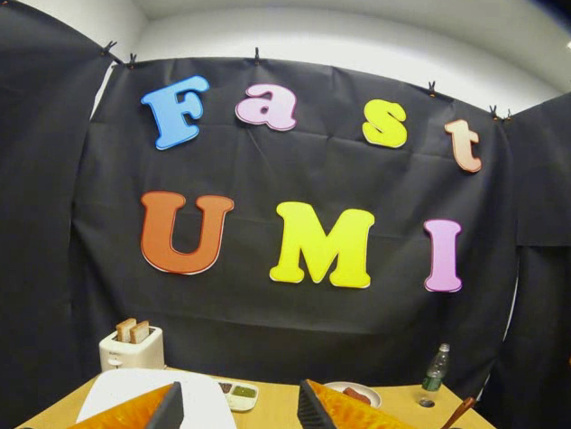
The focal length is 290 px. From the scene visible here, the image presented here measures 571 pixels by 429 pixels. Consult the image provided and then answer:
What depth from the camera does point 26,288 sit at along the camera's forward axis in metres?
0.601

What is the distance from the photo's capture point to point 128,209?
35.90 inches

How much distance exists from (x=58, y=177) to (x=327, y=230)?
965mm

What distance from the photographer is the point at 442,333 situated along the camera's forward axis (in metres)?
0.921

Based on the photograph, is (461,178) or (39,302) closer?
(39,302)

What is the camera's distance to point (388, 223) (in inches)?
39.57

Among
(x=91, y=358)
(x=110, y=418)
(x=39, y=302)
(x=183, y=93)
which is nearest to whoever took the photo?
(x=110, y=418)

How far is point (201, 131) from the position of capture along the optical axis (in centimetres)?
101.0

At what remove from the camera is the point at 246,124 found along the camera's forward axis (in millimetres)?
1044

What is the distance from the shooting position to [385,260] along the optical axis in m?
0.976

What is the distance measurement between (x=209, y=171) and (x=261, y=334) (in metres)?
0.671

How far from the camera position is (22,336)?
539 millimetres

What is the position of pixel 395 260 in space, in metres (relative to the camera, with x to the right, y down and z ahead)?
(0.402, 0.174, 0.976)

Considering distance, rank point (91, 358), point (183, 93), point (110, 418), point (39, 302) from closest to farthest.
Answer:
point (110, 418)
point (39, 302)
point (91, 358)
point (183, 93)

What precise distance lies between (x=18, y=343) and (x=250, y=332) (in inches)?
32.16

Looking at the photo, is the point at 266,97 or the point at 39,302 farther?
the point at 266,97

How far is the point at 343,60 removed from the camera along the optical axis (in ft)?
3.732

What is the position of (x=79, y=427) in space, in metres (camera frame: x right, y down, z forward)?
(-0.074, 0.085, 0.055)

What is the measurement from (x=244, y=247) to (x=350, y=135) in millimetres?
626

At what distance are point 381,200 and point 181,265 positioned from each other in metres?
0.756

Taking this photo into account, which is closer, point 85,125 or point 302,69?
point 85,125

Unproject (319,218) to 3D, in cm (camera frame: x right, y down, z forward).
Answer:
(11.9, 1.2, 99.0)

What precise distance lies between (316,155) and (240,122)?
12.51 inches
